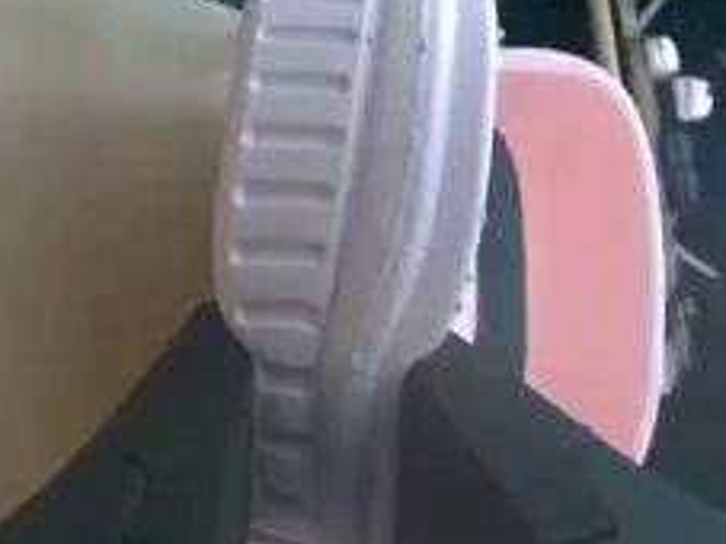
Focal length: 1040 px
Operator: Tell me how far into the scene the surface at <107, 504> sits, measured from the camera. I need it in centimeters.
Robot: 6.4 cm or so.
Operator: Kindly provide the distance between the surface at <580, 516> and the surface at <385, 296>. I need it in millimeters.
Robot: That's roughly 32 mm.
